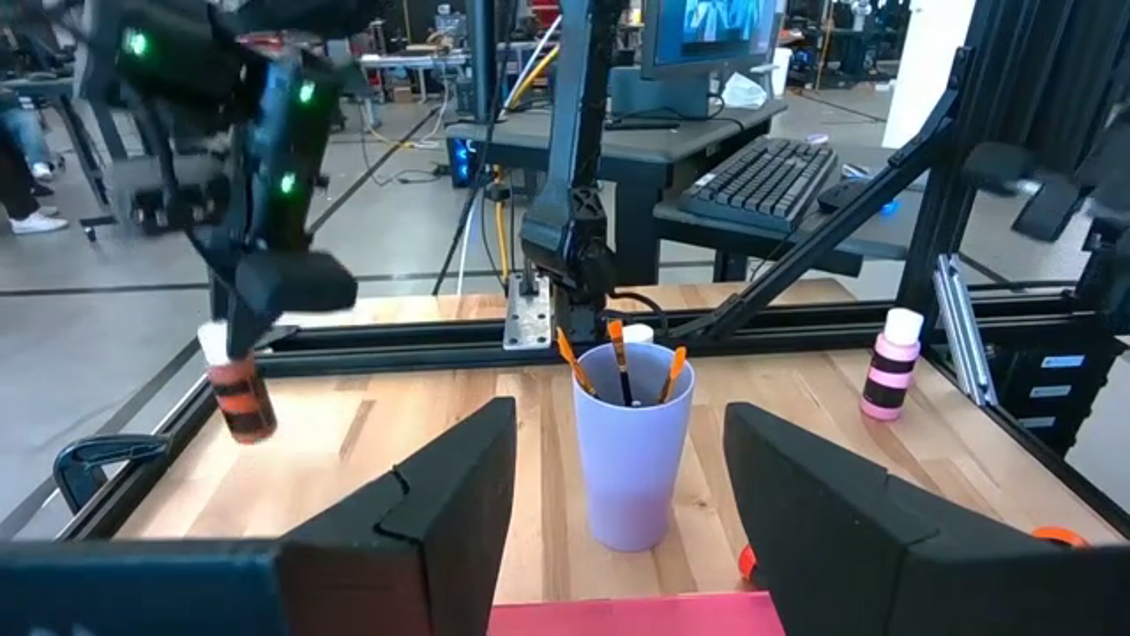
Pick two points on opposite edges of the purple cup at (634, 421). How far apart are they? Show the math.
Physical size ≈ 14.2 cm
Edge pixels: (634, 343), (634, 550)
Apparent size = 550 - 343 = 207 px
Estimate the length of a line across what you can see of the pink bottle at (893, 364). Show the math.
Physical size ≈ 10.2 cm
Edge pixels: (879, 419), (907, 310)
Apparent size = sqrt((907 - 879)^2 + (419 - 310)^2) = 113 px
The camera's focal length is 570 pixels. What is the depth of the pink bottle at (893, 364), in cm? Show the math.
Distance = focal length * physical size / apparent size = 570 * 10.2 / 113 = 51.5 cm
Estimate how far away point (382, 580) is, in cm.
5.0
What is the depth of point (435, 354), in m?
0.60
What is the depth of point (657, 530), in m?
0.39
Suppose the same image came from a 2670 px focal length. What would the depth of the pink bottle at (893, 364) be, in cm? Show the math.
Distance = focal length * physical size / apparent size = 2670 * 10.2 / 113 = 241.0 cm
